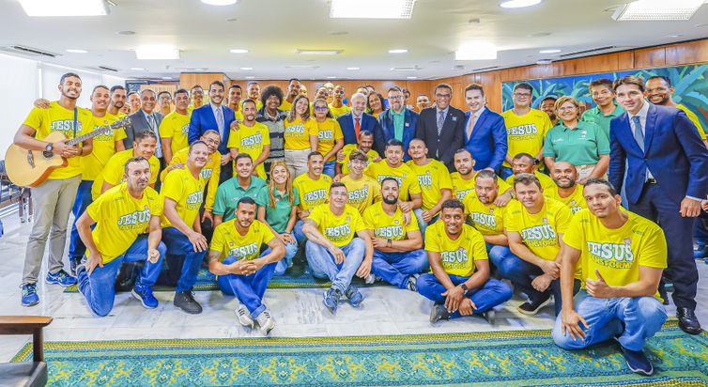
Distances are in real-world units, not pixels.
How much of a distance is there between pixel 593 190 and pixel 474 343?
3.77 ft

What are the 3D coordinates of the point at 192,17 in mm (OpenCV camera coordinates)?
(-1484, -1622, 4496)

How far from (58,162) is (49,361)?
5.52ft

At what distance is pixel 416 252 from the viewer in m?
4.17

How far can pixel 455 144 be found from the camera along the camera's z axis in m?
4.74

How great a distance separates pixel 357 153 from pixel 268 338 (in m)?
1.96

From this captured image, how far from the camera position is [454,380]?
2580 mm

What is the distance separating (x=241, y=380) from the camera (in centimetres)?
257

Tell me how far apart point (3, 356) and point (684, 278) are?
4195 millimetres

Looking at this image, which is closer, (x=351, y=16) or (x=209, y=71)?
(x=351, y=16)

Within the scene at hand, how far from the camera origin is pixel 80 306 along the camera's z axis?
3.62 m

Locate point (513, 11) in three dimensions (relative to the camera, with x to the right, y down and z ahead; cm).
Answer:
(144, -165, 442)

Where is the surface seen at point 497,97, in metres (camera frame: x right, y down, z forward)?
(3.36, -2.26, 11.46)

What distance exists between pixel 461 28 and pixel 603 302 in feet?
11.4

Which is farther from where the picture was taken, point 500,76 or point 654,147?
point 500,76

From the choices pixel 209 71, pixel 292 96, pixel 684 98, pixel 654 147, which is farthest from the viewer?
pixel 209 71

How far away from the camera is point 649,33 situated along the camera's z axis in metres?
6.07

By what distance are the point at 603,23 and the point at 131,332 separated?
17.4ft

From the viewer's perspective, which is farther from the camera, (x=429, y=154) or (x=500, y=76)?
(x=500, y=76)

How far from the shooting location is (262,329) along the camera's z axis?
3111 mm

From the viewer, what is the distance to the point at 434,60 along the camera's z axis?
862 centimetres

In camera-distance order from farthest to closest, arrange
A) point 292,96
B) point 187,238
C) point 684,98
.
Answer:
point 684,98 > point 292,96 > point 187,238

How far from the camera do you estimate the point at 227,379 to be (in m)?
2.57
